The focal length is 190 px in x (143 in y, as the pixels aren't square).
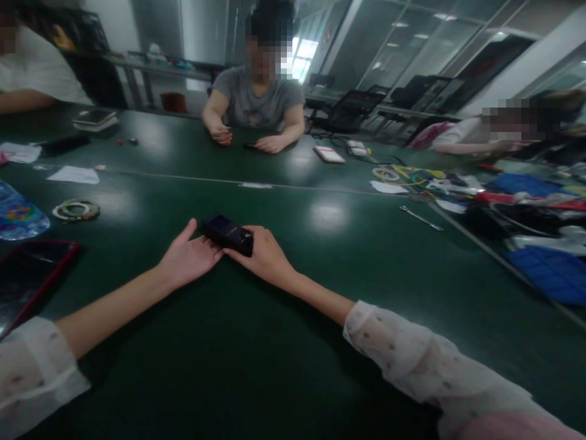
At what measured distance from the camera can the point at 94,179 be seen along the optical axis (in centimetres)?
37.4

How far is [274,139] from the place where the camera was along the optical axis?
0.733 metres

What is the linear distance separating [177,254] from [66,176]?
45.3 cm

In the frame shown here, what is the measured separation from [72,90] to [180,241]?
1183mm

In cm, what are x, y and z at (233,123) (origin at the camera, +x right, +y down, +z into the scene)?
(-31.2, -66.9, 94.6)

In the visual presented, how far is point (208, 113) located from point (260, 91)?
0.974 feet

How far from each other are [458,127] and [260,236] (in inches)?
70.72

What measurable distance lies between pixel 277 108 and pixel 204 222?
0.958 metres

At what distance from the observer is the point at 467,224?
66.6 centimetres

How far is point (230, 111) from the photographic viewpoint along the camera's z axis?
0.916 meters

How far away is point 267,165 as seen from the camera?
0.757 metres

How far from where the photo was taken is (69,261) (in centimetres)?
21.3

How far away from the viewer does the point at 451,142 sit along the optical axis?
56.12 inches

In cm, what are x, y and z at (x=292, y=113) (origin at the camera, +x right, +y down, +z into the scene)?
(-0.5, -67.1, 92.9)

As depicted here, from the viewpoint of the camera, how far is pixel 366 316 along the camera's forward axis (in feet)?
0.915

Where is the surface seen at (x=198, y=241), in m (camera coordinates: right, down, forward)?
(-0.165, 0.050, 0.303)

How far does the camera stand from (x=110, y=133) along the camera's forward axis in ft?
1.799
